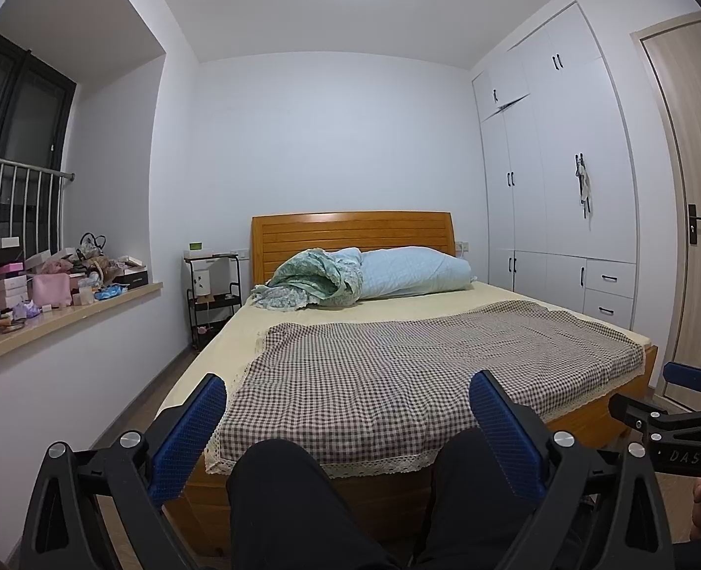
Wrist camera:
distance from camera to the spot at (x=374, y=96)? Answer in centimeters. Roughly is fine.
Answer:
244cm
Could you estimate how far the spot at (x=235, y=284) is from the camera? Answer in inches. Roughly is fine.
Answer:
92in
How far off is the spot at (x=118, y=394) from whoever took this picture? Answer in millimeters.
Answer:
1114mm
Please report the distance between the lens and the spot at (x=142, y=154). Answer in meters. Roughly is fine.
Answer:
1.51m
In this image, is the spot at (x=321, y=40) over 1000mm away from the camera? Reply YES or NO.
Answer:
YES
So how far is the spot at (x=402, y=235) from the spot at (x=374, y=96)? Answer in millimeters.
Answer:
1342mm
